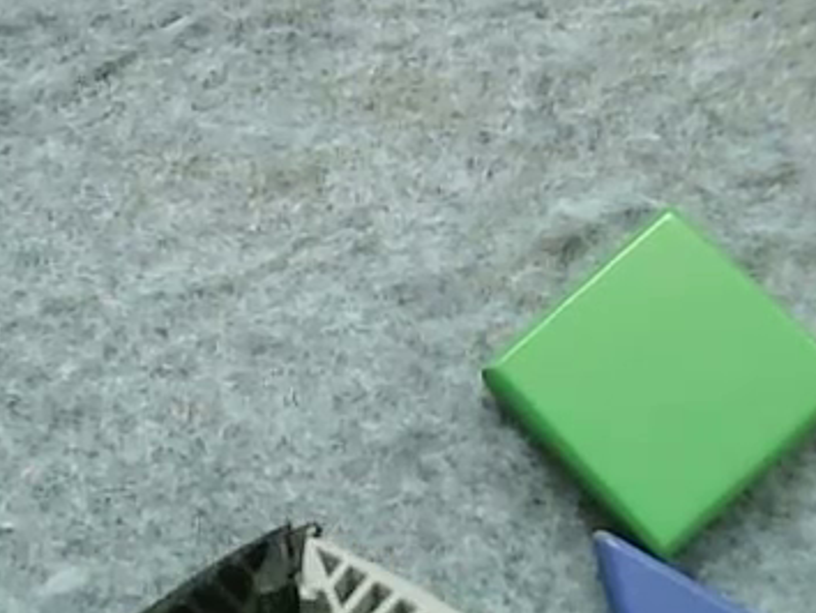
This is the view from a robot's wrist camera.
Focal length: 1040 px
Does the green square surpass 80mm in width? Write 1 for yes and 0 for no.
0

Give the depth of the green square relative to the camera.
137mm.

